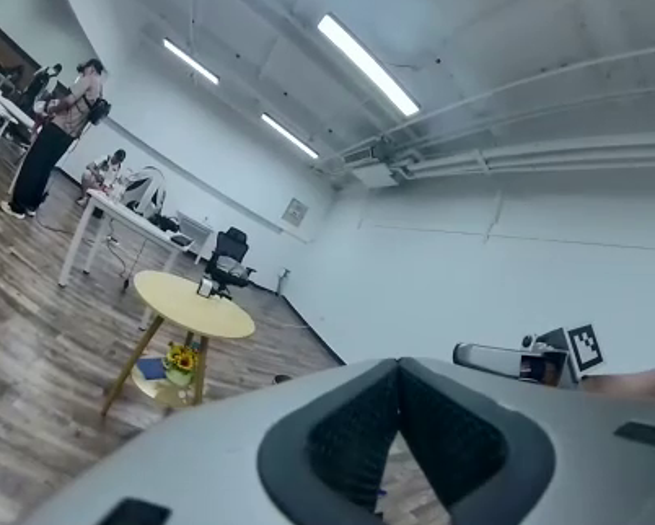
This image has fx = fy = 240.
Point to any table. Answer "absent" if you can't see it. Answer: (193, 305)
